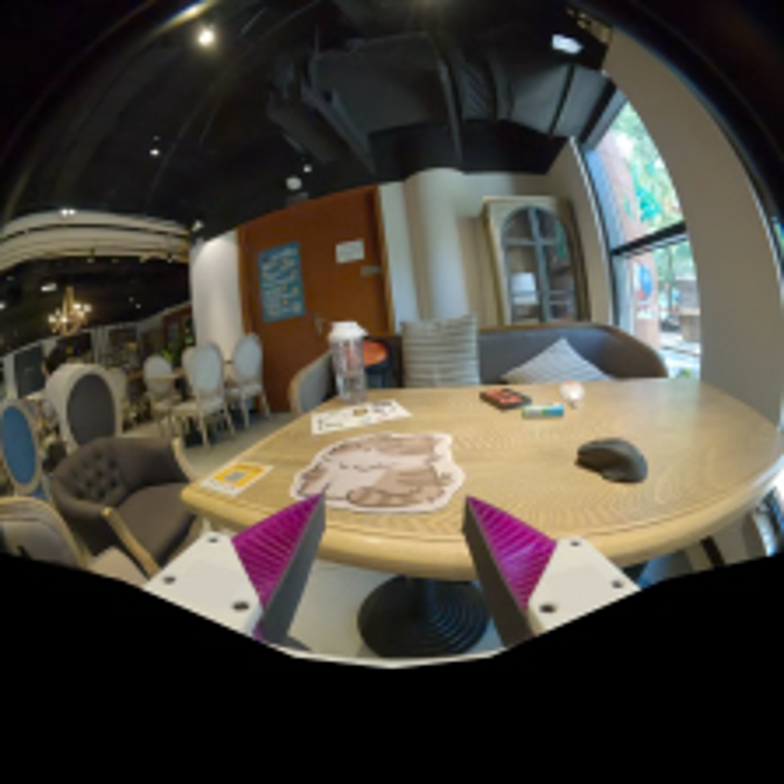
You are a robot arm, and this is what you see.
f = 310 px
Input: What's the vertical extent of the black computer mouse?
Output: ~36 millimeters
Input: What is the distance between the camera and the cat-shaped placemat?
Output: ~433 millimeters
